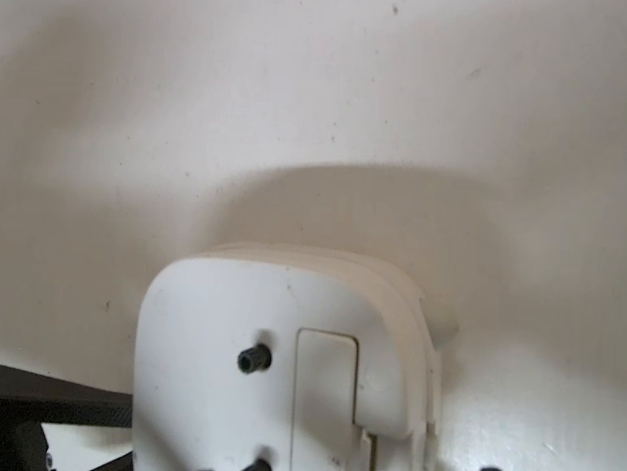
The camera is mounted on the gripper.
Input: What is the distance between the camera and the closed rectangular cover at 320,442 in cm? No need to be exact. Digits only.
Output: 10
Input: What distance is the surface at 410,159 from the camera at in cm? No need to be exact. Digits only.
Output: 13
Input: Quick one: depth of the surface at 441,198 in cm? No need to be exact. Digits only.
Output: 13
